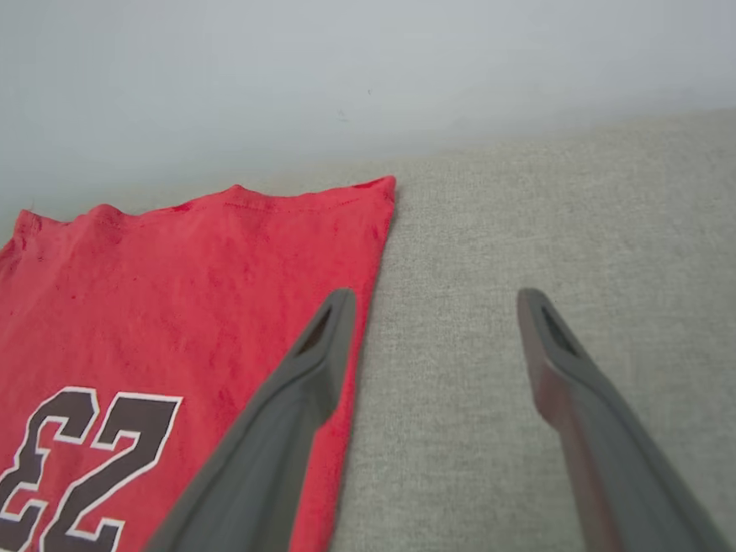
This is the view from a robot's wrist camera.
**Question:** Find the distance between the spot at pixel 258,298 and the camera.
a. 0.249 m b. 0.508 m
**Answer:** a.

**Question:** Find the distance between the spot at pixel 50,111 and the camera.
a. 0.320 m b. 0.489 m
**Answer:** b.

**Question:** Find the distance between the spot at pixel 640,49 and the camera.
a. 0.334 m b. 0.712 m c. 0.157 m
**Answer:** a.

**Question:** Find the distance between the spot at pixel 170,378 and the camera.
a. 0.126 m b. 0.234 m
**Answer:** b.

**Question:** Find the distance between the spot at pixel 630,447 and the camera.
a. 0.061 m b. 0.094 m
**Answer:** a.

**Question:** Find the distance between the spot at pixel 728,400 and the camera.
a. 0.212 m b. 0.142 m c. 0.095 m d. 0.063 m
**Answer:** b.

